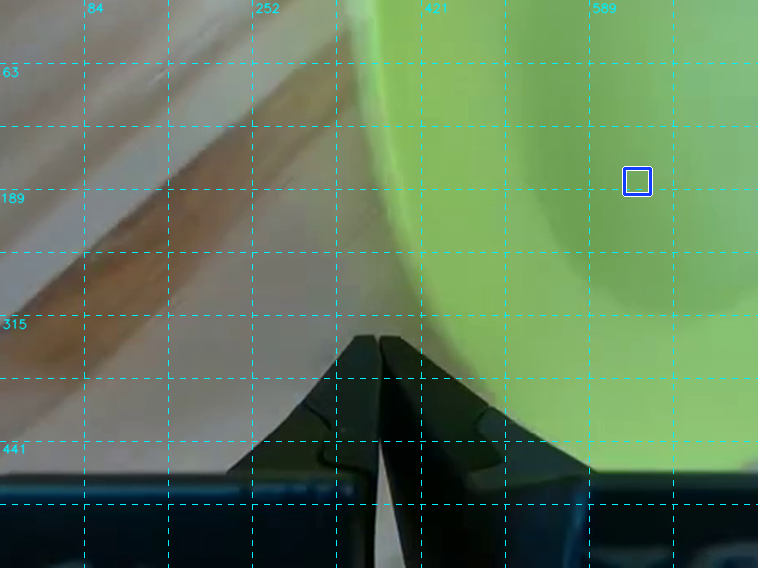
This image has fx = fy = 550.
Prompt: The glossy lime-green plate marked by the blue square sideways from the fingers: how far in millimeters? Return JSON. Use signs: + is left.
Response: {"left_mm": -61}

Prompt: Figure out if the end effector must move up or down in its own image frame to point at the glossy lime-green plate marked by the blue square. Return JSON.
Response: {"result": "up"}

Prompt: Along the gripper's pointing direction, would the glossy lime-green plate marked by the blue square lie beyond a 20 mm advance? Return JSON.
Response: {"result": true}

